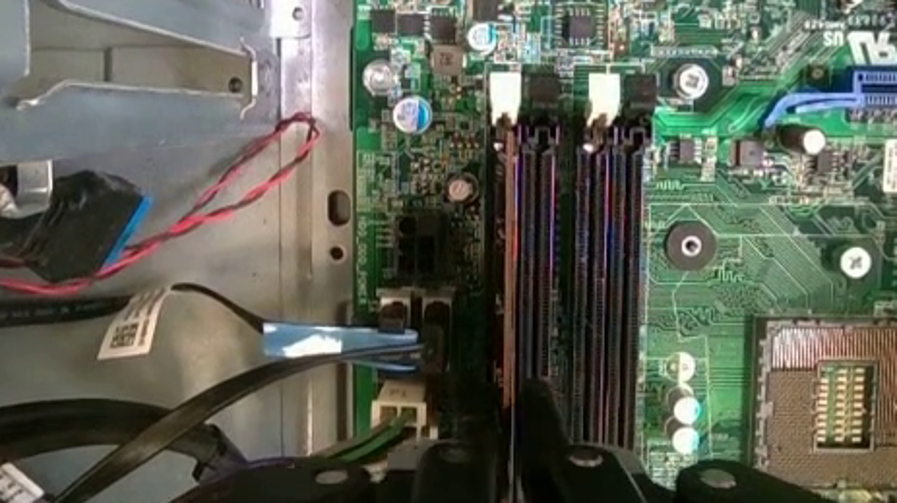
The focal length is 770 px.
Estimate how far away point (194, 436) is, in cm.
17.8
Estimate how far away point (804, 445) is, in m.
0.184
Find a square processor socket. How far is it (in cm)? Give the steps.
Position in the image: (843, 411)
Edge pixels: (843, 486), (847, 323)
Apparent span = √((847 − 843)² + (486 − 323)²) = 163 px
True span ≈ 4.0 cm
Depth = focal length × true span / apparent span = 770 × 4.0 / 163 = 18.9 cm
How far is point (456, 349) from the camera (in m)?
0.180
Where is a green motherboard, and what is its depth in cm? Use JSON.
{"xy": [830, 227], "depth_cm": 18.2}
